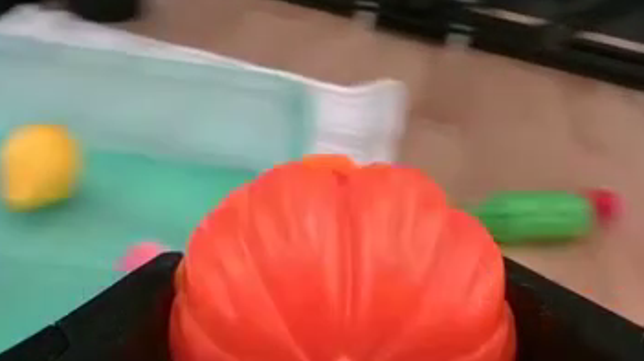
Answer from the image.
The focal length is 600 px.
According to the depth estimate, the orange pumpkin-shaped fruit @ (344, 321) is 7.2 cm from the camera.
